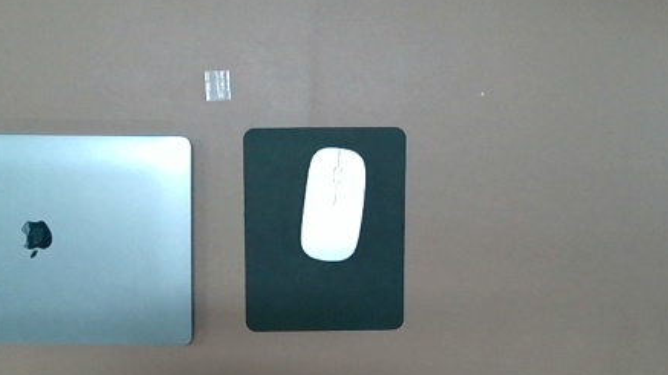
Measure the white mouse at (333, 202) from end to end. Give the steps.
Real size: about 11.4 cm
Edge pixels: (326, 261), (341, 149)
Size in pixels = sqrt((341 - 326)^2 + (261 - 149)^2) = 113 px
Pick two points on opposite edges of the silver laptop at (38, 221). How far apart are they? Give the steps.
Real size: about 20.6 cm
Edge pixels: (37, 341), (39, 136)
Size in pixels = sqrt((39 - 37)^2 + (341 - 136)^2) = 205 px
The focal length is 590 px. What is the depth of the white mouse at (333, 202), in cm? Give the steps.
Depth = focal length * real size / size in pixels = 590 * 11.4 / 113 = 59.5 cm
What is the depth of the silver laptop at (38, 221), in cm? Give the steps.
Depth = focal length * real size / size in pixels = 590 * 20.6 / 205 = 59.3 cm
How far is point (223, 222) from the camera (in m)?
0.600
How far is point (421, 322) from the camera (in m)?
0.614
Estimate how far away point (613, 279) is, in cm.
61.3
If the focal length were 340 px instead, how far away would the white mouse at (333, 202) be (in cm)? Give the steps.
Depth = focal length * real size / size in pixels = 340 * 11.4 / 113 = 34.3 cm
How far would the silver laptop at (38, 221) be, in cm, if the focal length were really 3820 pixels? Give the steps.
Depth = focal length * real size / size in pixels = 3820 * 20.6 / 205 = 383.9 cm
